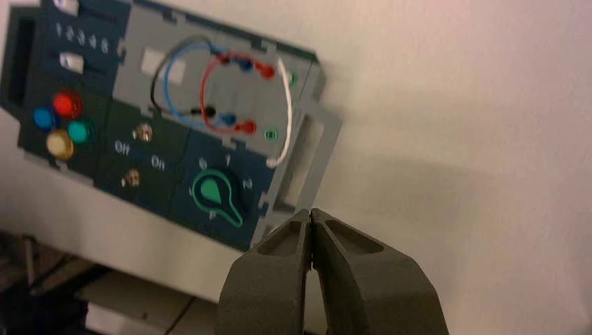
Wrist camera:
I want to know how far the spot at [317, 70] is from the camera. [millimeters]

approximately 281 millimeters

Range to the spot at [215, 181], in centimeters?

approximately 29.2 centimeters

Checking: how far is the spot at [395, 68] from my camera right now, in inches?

approximately 12.3 inches

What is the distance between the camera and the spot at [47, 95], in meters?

approximately 0.337 meters

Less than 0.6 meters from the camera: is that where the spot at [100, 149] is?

yes

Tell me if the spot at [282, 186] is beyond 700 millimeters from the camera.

no

